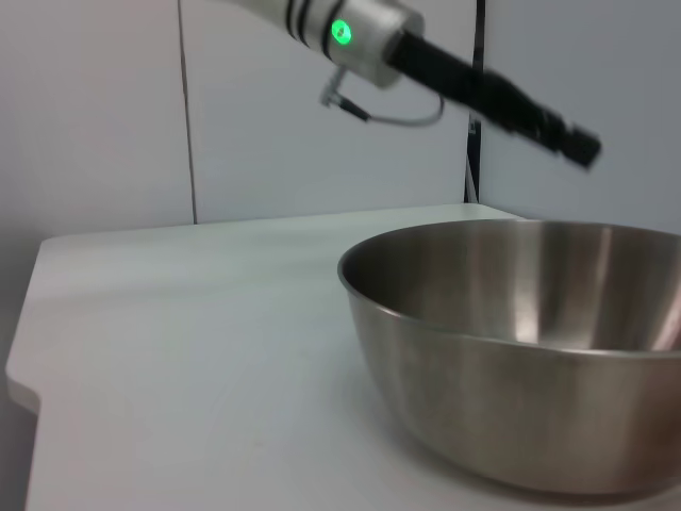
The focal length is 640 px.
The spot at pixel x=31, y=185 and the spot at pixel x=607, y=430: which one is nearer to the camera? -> I'd say the spot at pixel x=607, y=430.
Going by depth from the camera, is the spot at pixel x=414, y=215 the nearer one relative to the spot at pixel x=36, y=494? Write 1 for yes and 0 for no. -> 0
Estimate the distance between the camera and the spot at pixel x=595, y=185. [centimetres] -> Approximately 75.2 cm.
